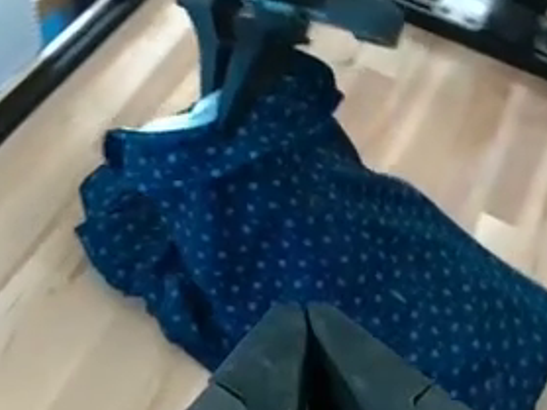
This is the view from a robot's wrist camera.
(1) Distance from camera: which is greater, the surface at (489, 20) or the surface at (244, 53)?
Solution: The surface at (489, 20).
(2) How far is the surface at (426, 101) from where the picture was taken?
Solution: Roughly 646 mm.
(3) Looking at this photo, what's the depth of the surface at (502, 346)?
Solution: Roughly 476 mm.
